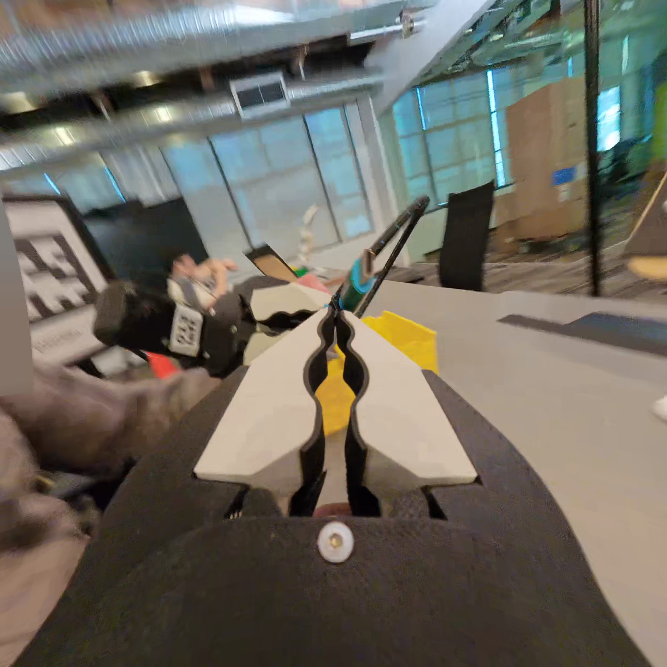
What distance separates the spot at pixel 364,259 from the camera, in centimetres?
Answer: The spot at pixel 364,259 sits about 13.1 centimetres away.
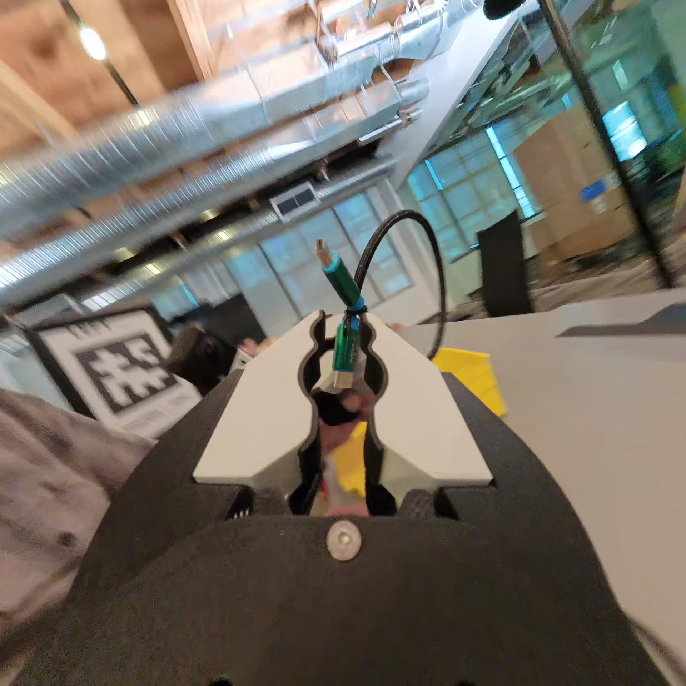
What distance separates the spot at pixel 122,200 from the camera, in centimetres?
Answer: The spot at pixel 122,200 sits about 296.7 centimetres away.
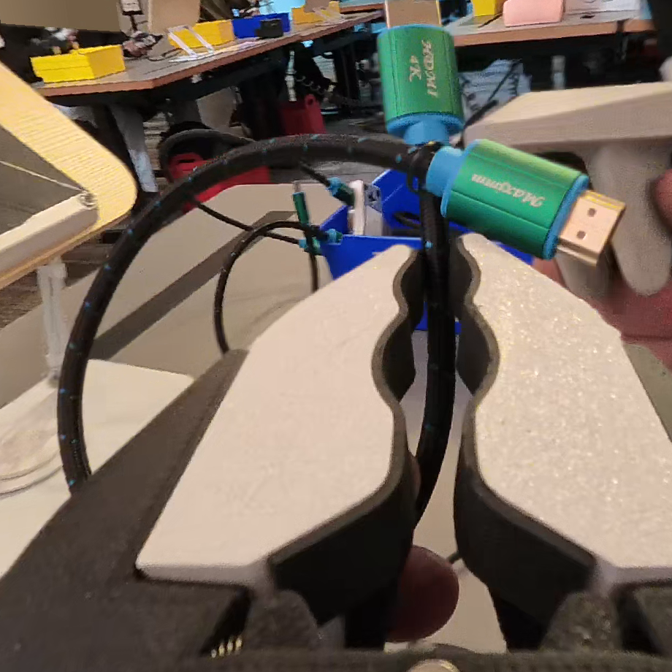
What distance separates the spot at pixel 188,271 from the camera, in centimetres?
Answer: The spot at pixel 188,271 sits about 77.3 centimetres away.
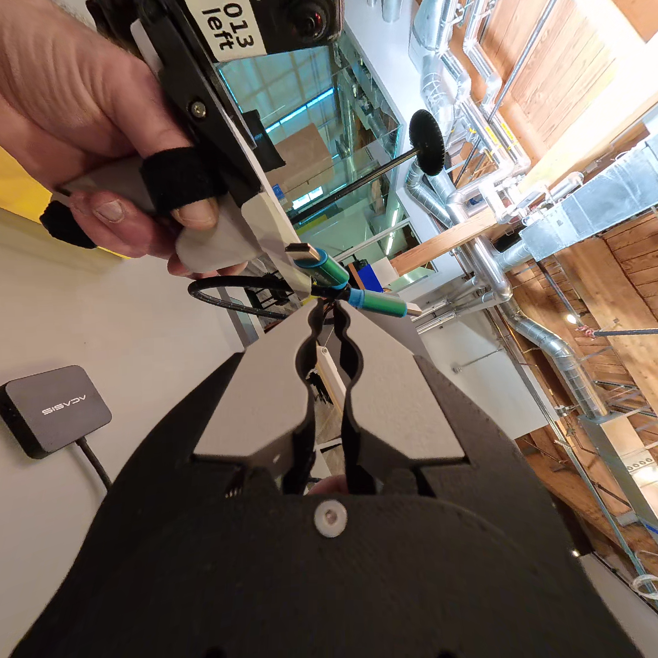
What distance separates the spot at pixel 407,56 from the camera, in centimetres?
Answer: The spot at pixel 407,56 sits about 305.8 centimetres away.
